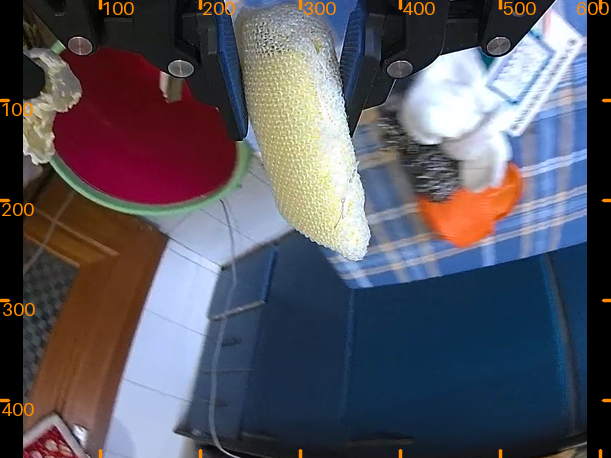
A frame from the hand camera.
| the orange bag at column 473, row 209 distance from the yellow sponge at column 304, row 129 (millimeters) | 191 |
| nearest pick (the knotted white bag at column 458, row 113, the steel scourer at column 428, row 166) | knotted white bag |
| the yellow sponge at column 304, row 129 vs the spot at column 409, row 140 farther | spot at column 409, row 140 |
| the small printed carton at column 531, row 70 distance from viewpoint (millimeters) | 155 |
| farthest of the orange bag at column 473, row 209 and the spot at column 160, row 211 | spot at column 160, row 211 |
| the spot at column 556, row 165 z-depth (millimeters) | 228 |
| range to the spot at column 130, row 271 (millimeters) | 1147 |
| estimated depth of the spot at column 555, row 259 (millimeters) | 473 |
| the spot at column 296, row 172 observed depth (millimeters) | 103 |
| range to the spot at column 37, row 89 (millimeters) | 119 |
